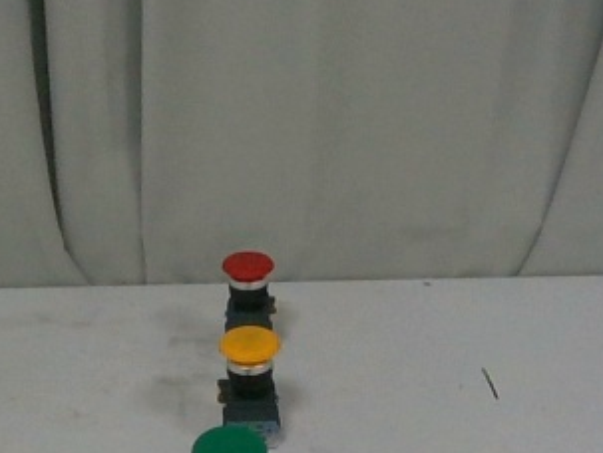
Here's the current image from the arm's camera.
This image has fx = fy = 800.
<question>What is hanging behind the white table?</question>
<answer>A pale grey curtain</answer>
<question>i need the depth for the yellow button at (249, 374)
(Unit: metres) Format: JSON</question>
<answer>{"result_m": 0.474}</answer>
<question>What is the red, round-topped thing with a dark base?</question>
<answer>Button</answer>
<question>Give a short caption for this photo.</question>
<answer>Three coloured push buttons in a row</answer>
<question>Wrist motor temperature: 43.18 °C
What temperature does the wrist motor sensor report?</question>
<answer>The wrist motor temperature is 43.18 °C.</answer>
